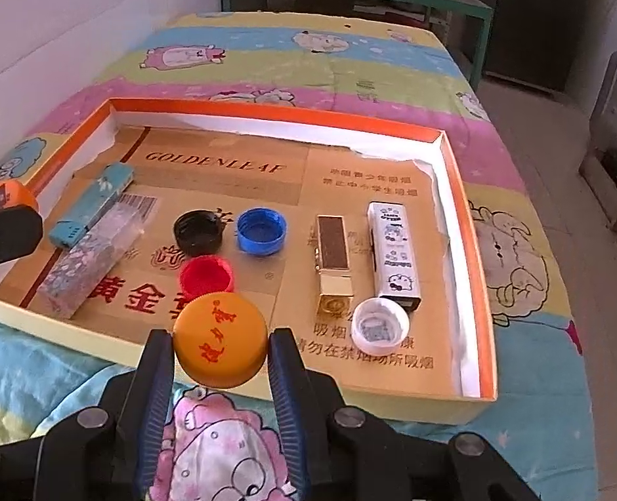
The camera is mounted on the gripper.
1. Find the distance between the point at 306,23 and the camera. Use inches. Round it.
25 in
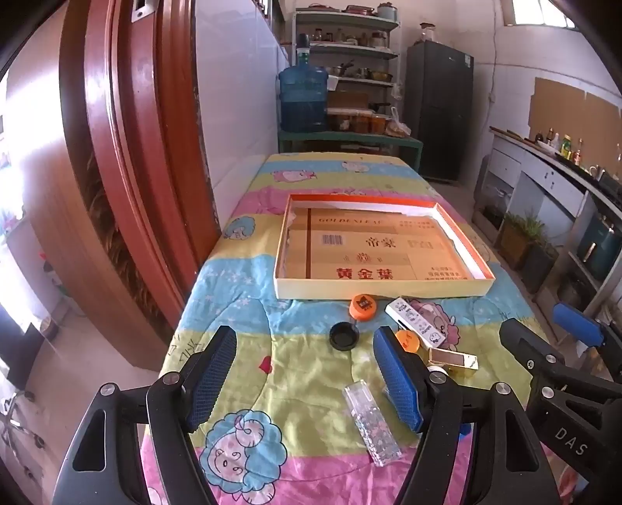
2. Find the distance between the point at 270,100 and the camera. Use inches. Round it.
33 in
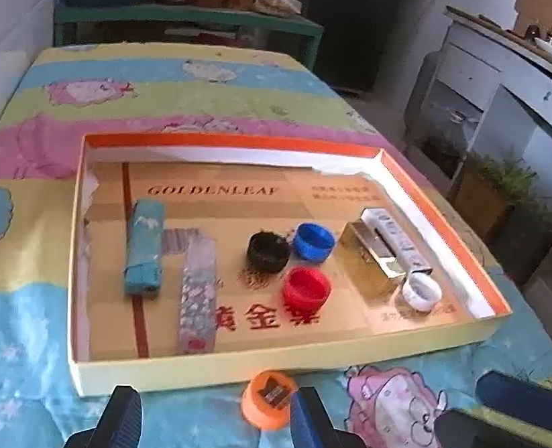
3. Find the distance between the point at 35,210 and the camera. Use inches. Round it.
11 in
